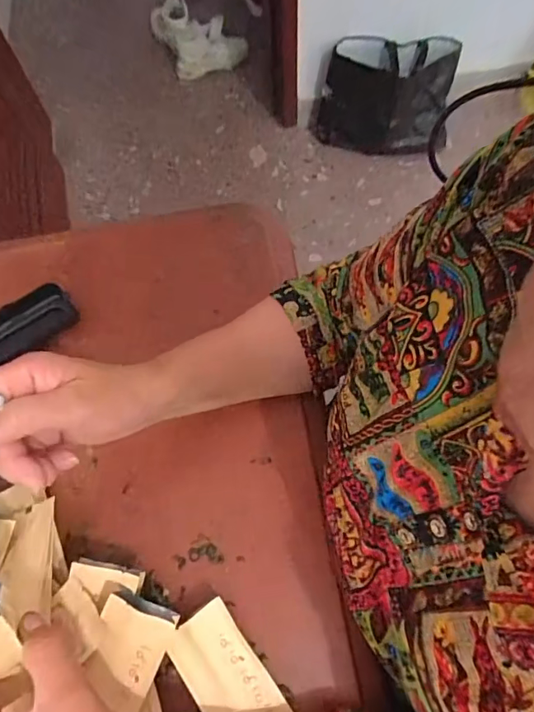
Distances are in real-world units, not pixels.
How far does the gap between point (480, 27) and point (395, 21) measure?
0.723 feet

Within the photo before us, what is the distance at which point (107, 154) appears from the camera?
4.827 feet

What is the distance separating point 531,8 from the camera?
4.065 feet

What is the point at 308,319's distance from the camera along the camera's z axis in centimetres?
40.3

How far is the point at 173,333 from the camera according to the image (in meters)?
0.51

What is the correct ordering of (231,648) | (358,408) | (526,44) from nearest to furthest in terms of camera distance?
(358,408) < (231,648) < (526,44)

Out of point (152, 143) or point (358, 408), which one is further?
point (152, 143)

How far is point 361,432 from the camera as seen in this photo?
308mm

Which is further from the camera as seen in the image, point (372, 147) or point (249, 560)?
point (372, 147)

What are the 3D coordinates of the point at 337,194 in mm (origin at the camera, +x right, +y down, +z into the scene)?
(205, -470, 1406)

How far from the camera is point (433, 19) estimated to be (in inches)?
47.69

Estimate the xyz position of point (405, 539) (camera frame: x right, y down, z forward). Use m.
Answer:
(0.085, 0.113, 0.298)

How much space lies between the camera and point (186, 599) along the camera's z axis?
38.9cm

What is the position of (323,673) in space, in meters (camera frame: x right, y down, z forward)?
(0.043, 0.240, 0.365)

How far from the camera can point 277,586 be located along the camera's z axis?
0.39 m

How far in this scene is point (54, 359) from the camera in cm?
30.5

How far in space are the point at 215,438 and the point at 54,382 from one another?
16.9cm

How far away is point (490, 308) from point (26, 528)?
1.203 feet

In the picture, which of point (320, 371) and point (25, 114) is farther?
point (25, 114)

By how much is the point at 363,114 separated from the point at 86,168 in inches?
32.62

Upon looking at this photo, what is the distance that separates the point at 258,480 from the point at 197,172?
1.20 metres

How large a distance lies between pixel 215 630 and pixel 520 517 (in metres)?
0.24

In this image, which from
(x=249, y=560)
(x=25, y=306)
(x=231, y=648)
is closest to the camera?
(x=231, y=648)
